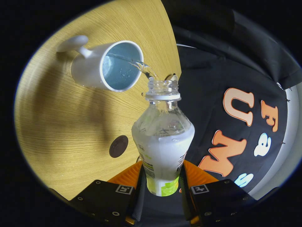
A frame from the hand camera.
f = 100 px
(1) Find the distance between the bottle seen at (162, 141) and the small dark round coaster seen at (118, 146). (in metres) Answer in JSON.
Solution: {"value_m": 0.34}
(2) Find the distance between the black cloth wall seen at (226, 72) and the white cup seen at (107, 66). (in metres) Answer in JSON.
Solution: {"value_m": 0.93}
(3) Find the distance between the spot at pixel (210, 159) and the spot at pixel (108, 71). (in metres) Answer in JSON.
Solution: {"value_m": 0.74}
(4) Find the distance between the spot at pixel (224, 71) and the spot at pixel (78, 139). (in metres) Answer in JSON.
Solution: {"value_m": 1.05}
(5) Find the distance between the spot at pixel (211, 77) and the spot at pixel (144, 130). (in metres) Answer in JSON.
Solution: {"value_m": 0.87}
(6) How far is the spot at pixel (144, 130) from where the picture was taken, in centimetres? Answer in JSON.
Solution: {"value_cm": 8}
